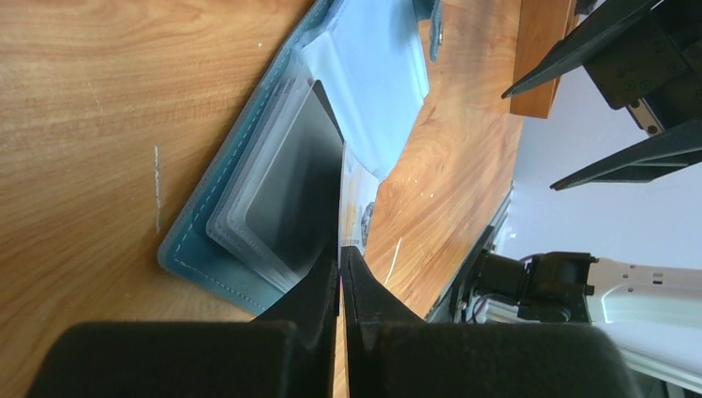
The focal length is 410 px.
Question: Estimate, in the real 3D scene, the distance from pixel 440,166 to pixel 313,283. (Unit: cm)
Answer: 24.0 cm

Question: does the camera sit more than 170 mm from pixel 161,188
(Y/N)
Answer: N

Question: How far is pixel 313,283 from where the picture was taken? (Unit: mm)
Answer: 101 mm

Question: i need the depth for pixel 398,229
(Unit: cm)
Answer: 26.9 cm

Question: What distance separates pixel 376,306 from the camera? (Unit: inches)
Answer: 3.4 in

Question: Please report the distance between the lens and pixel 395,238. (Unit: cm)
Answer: 26.8 cm

